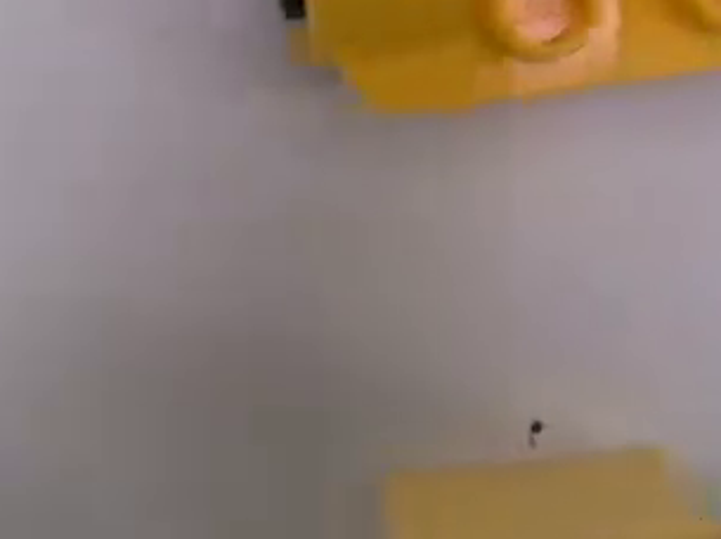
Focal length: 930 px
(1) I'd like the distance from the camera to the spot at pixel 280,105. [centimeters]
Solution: 9.9 centimeters
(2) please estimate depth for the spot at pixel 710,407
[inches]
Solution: 4.2 inches
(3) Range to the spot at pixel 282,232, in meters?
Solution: 0.102 meters
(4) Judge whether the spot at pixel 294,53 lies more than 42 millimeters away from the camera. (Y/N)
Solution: Y
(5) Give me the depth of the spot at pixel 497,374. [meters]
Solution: 0.106 meters
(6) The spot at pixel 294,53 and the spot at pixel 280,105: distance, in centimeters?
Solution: 0.7 centimeters
